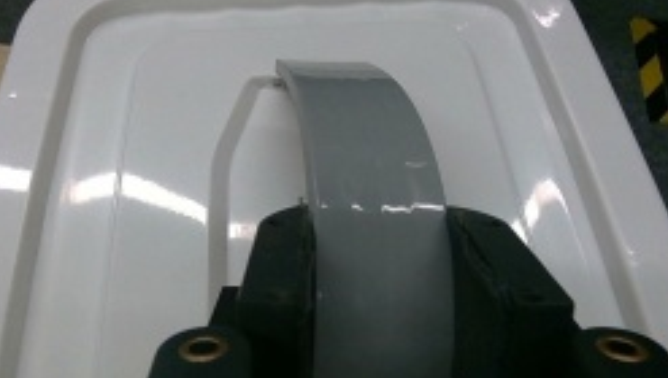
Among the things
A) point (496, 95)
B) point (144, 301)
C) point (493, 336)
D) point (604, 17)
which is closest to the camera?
point (493, 336)

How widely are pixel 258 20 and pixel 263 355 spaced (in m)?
0.15

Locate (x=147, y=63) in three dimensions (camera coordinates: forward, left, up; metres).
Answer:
(0.199, 0.063, 0.042)

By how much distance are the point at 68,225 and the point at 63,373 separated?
0.04 metres

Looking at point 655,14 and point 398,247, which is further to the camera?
point 655,14

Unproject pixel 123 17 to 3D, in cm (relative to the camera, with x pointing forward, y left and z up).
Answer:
(20.6, 7.3, 6.0)

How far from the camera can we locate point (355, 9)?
0.20 meters

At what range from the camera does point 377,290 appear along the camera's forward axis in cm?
9.3

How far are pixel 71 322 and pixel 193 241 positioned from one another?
3.9cm

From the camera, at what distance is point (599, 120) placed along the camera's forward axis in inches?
6.95

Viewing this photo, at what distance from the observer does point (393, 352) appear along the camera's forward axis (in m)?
0.09

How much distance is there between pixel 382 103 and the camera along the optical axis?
0.440 ft

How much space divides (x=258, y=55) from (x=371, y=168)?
0.10m

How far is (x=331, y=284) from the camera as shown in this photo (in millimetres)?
93

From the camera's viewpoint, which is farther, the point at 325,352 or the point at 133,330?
the point at 133,330

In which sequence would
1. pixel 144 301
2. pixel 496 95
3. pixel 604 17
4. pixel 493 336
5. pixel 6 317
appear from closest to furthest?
1. pixel 493 336
2. pixel 6 317
3. pixel 144 301
4. pixel 496 95
5. pixel 604 17

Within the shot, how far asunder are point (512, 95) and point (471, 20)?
33 mm

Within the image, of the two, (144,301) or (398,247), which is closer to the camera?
(398,247)

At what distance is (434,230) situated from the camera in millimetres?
101

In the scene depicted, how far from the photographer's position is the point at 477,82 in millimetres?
190

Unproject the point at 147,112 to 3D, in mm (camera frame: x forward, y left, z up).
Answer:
(191, 60, 25)

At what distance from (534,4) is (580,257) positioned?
3.54 inches

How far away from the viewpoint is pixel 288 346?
7.6cm
